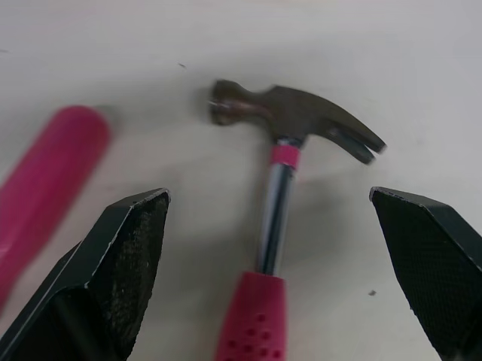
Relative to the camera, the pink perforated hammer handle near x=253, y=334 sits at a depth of 9.4 cm.
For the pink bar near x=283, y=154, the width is 1.1 cm.
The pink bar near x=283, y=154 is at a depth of 12.1 cm.
